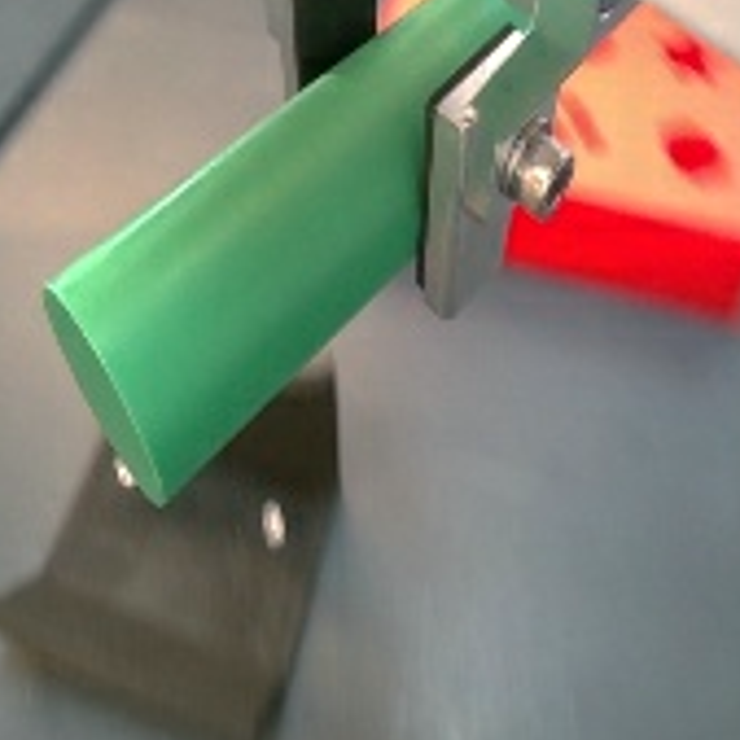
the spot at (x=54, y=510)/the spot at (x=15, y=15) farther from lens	the spot at (x=15, y=15)
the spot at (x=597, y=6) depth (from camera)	4 inches
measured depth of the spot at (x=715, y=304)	15 inches
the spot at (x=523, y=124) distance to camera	5 inches
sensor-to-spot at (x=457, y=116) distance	5 inches
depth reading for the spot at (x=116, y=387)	4 inches
